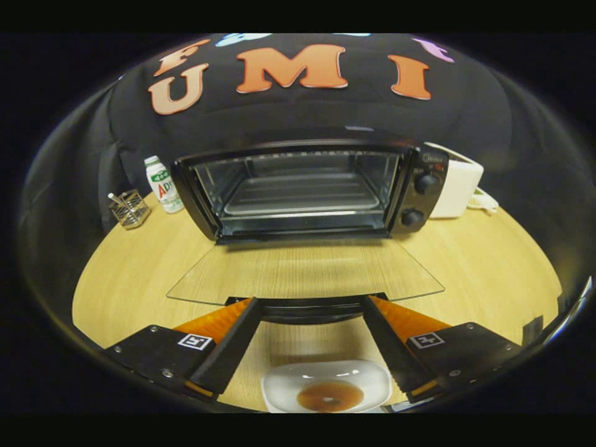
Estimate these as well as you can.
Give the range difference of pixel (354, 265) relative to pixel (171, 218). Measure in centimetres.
roughly -12.7 centimetres
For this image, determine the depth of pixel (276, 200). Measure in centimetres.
roughly 31.7 centimetres
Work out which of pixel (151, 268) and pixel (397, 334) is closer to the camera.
pixel (397, 334)
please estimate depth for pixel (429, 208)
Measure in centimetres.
roughly 22.5 centimetres
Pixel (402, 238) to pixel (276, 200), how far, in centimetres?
roughly 25.3 centimetres
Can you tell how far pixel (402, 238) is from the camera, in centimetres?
roughly 29.9 centimetres
